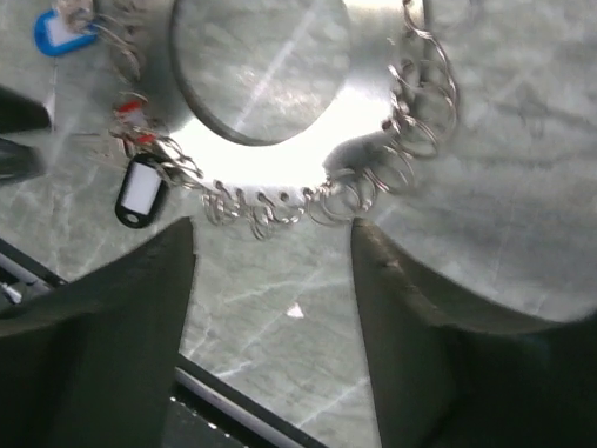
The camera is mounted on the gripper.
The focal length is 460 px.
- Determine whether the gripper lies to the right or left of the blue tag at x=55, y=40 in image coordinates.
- right
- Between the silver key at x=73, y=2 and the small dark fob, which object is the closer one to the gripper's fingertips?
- the small dark fob
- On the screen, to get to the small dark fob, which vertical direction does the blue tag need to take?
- down
